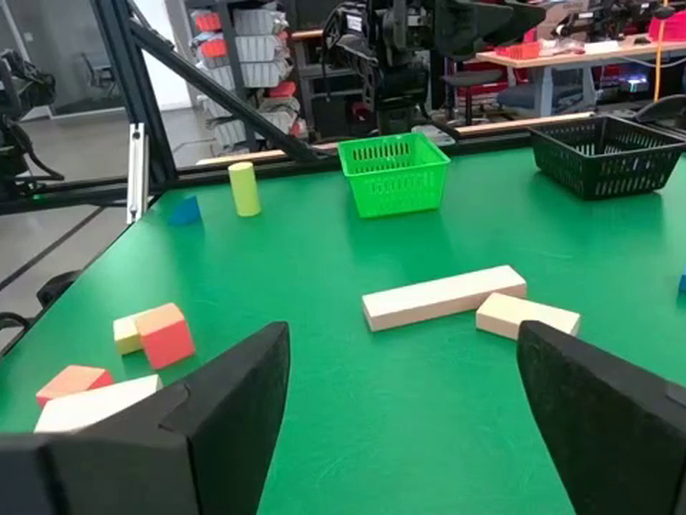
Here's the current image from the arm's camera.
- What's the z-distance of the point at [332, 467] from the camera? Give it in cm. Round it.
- about 24 cm
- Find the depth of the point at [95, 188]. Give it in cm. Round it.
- about 69 cm
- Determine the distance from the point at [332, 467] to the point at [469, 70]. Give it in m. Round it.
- about 3.46 m
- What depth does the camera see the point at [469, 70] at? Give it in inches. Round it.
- about 128 in
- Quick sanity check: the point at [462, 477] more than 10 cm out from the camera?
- yes
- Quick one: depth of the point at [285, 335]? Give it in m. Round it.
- about 0.10 m
